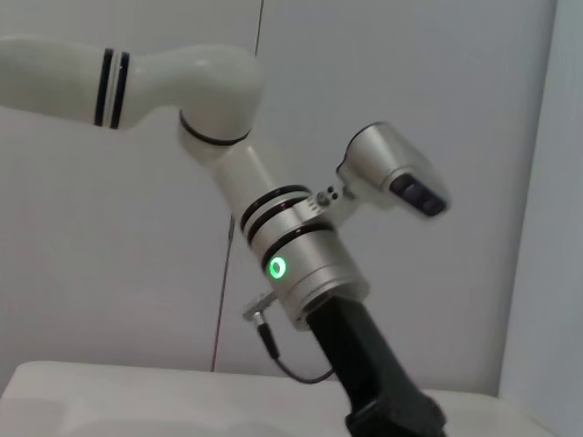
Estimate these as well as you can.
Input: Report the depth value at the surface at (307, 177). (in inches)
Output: 33.9 inches
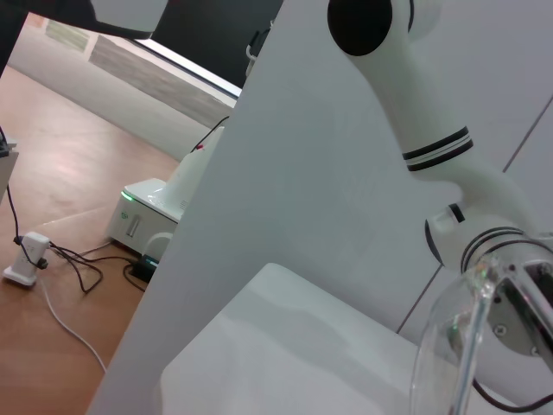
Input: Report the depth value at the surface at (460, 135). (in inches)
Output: 17.5 inches
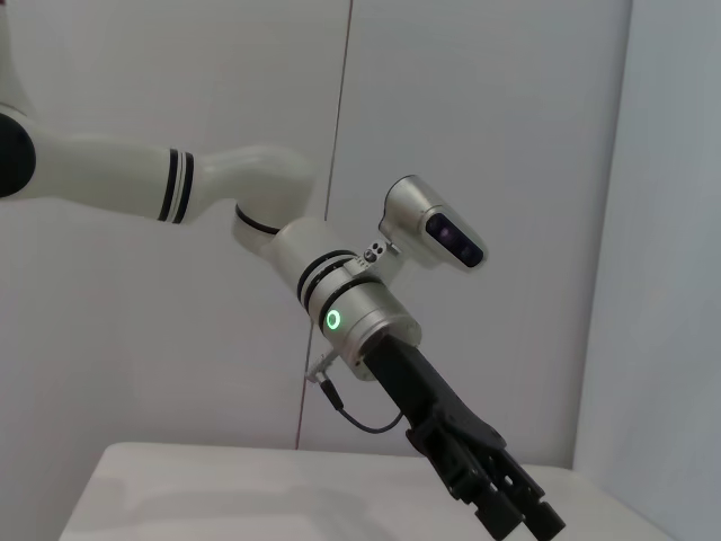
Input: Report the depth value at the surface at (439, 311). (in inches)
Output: 34.9 inches
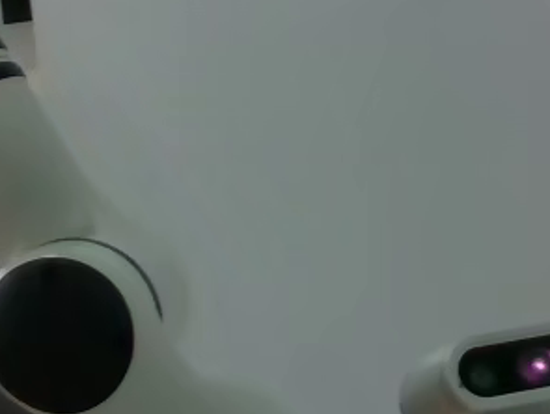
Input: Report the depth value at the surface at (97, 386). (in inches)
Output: 16.4 inches
